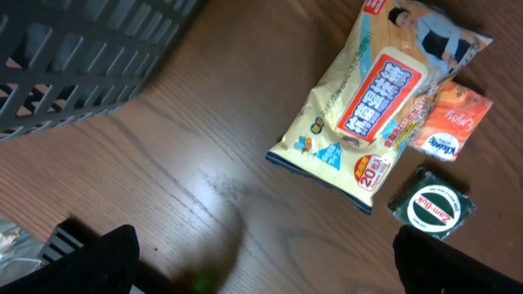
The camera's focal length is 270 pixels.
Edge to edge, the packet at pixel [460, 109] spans 5 centimeters.
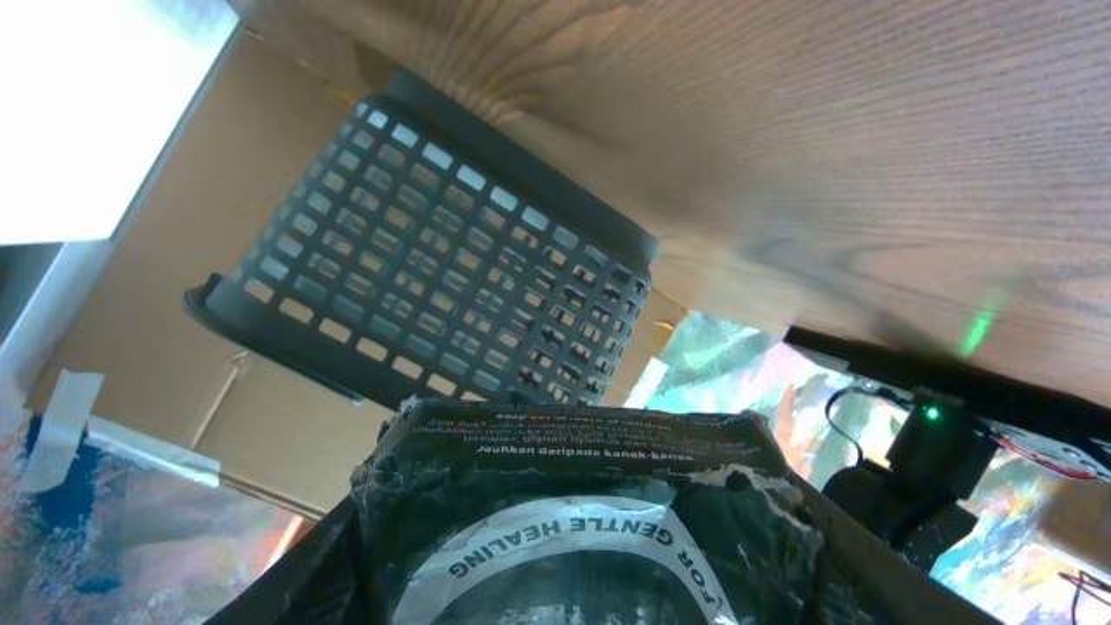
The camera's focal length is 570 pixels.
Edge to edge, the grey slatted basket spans 24 centimeters.
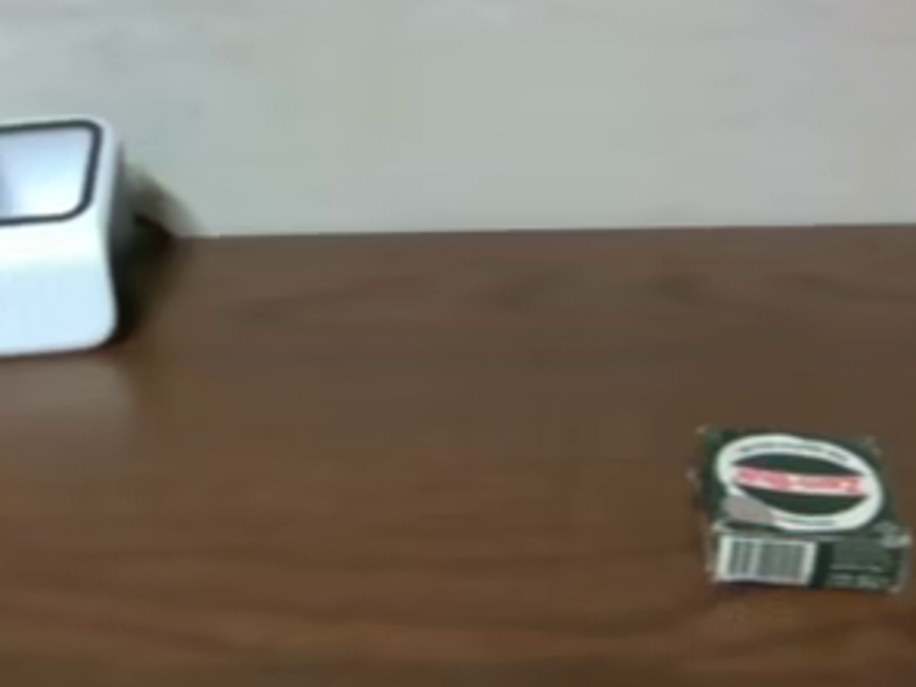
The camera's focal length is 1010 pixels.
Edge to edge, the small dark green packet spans 6 centimeters.
